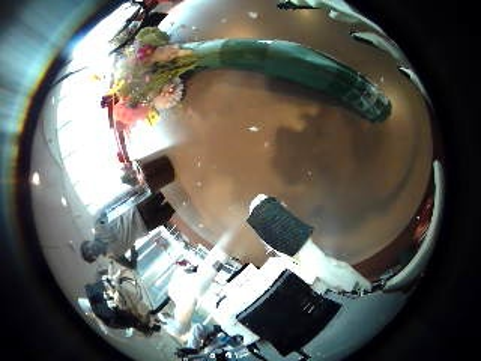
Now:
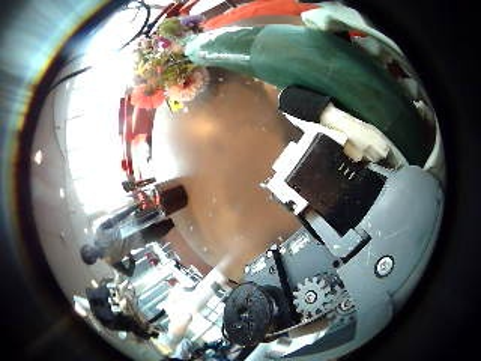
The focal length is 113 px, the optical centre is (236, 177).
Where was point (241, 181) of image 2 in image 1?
[227, 133]
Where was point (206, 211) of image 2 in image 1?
[195, 182]
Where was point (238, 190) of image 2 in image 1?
[225, 146]
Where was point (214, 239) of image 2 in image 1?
[209, 214]
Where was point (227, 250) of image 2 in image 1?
[226, 225]
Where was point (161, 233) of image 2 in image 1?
[164, 217]
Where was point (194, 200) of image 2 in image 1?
[182, 174]
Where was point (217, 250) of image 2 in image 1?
[215, 226]
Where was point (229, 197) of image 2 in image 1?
[216, 159]
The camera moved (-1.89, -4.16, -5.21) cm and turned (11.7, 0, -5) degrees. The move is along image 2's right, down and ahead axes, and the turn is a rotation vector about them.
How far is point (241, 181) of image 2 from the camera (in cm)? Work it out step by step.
In image 1: (227, 133)
Lens distortion: small
With the camera's turn undone = (227, 133) rotated by (-11.7, 0, 5) degrees = (230, 157)
Shift in y = 157 − 181 = -24 px
Pixels from centre = 157 − 177 = -20 px
Depth = (focal length × move down − pixels from centre × move ahead) / shift = (113 × (-4.16) − (-20) × (-5.21)) / (-24) = (-470.08 − 104.2) / (-24) = -574.28 / (-24) = 23.9 cm
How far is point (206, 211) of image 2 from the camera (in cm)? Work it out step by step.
In image 1: (195, 182)
Lens distortion: small
With the camera's turn undone = (195, 182) rotated by (-11.7, 0, 5) degrees = (193, 202)
Shift in x = 193 − 206 = -13 px
Pixels from centre = 193 − 236 = -43 px
Depth = (focal length × move right − pixels from centre × move ahead) / shift = (113 × (-1.89) − (-43) × (-5.21)) / (-13) = (-213.57 − 224.03) / (-13) = -437.6 / (-13) = 33.7 cm
